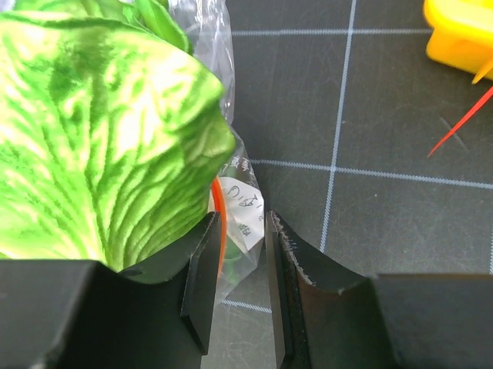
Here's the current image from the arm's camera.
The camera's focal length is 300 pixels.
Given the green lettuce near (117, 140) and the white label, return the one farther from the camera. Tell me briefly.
The white label, I'd say.
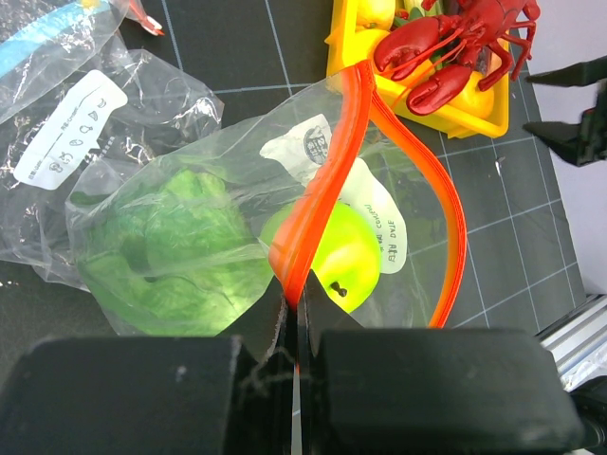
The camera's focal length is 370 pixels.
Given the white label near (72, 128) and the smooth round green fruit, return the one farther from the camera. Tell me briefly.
The white label, I'd say.
